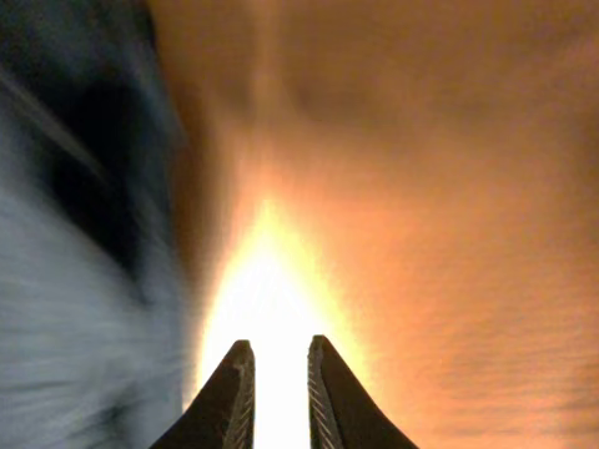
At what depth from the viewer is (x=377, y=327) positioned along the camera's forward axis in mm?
187

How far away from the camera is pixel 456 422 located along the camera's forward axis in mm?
202

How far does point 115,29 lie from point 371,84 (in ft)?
0.332

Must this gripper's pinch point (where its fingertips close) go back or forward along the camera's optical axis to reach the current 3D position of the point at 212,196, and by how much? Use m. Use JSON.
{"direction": "forward", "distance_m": 0.071}

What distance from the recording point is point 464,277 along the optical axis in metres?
0.186

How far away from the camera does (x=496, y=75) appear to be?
16.7 cm

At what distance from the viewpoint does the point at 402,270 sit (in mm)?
182

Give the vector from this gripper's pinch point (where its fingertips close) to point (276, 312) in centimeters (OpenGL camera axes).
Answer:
(-0.5, -0.5, -8.5)

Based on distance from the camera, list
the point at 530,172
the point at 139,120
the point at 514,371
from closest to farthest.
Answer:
the point at 139,120 → the point at 530,172 → the point at 514,371

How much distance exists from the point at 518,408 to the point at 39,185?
24.3 cm

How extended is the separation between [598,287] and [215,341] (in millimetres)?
178

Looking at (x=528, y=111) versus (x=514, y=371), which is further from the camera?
(x=514, y=371)

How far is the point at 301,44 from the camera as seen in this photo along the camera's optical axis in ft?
0.515

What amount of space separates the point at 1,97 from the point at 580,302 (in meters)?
0.266

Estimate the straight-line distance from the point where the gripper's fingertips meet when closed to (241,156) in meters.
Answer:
0.095

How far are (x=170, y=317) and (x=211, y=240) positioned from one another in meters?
0.040

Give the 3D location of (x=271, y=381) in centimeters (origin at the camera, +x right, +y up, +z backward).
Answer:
(-1.3, -7.2, -18.7)

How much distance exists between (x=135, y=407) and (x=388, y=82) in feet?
0.594

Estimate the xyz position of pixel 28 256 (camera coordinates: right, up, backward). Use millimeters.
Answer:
(-116, -14, -166)

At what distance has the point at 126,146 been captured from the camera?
15.9 centimetres

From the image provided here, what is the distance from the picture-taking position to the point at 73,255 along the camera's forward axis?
0.167 meters

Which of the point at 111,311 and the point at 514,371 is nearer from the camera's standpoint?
the point at 111,311

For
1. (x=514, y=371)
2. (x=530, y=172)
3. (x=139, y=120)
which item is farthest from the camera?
(x=514, y=371)

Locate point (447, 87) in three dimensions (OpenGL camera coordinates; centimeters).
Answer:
(6.0, 5.5, -16.7)

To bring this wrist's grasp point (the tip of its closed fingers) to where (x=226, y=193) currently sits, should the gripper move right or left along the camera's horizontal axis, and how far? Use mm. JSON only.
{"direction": "left", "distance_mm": 25}

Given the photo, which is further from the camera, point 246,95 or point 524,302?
point 524,302

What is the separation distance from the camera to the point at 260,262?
17.4 centimetres
